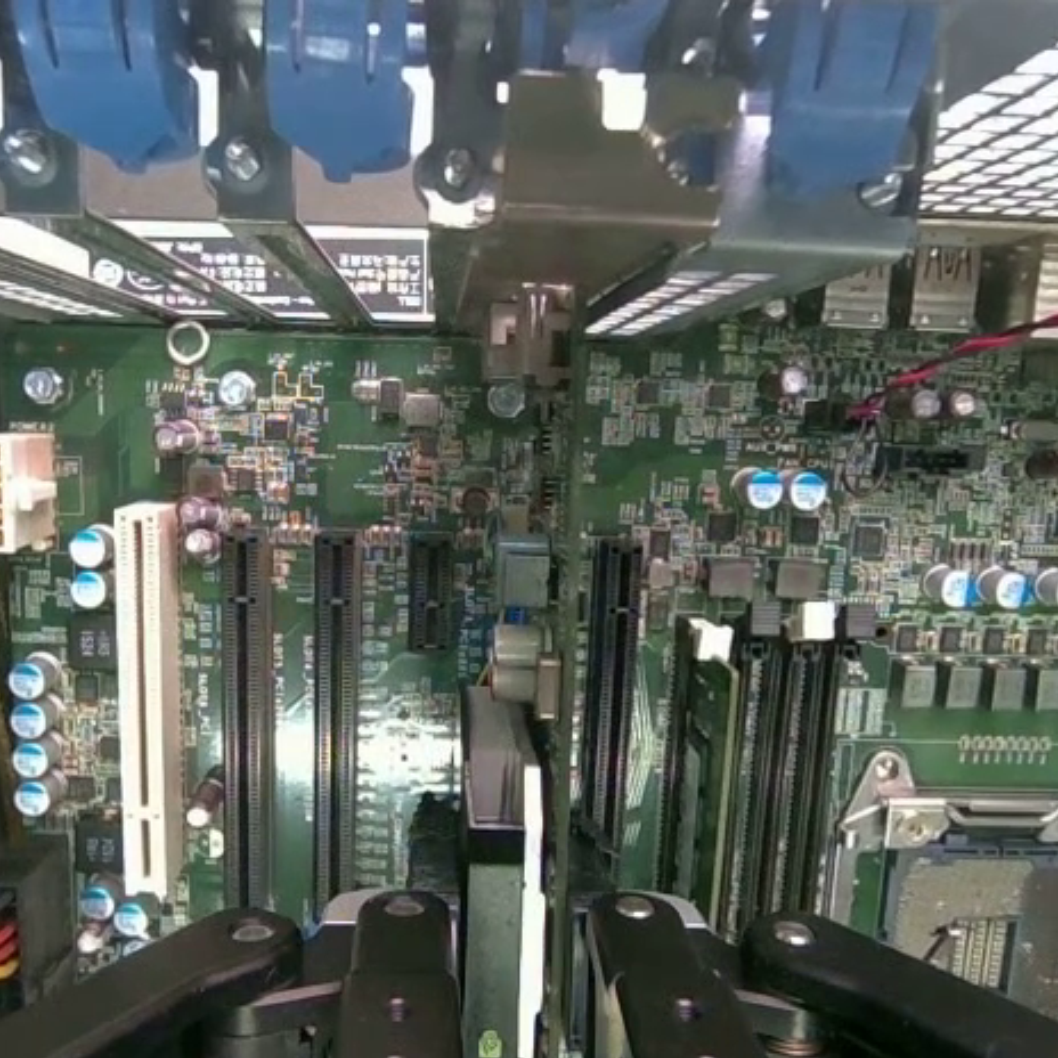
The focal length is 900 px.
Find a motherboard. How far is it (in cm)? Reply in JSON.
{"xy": [735, 411], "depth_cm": 19.7}
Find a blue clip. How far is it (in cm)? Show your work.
Position in the image: (336, 78)
Opposite edges: (267, 91), (411, 91)
Apparent size = 411 - 267 = 144 px
Actual size ≈ 1.2 cm
Depth = focal length · actual size / apparent size = 900 · 1.2 / 144 = 7.5 cm
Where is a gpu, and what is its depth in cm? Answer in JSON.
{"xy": [500, 876], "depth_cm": 13.3}
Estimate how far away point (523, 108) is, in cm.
8.3
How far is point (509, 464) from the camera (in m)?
0.198
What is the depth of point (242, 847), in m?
0.208
